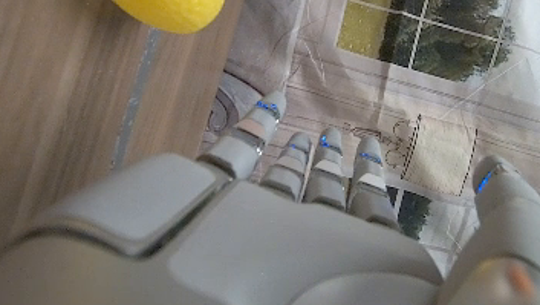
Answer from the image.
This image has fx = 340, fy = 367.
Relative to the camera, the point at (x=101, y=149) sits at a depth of 25.0 cm.
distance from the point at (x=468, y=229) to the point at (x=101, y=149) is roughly 54.9 cm
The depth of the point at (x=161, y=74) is 30.4 cm.
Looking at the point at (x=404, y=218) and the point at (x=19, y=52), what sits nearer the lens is the point at (x=19, y=52).
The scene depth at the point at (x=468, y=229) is 53.9 cm.
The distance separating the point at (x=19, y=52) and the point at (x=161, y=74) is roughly 14.7 cm.
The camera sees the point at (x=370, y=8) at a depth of 49.5 cm.
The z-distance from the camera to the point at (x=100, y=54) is 21.2 cm.
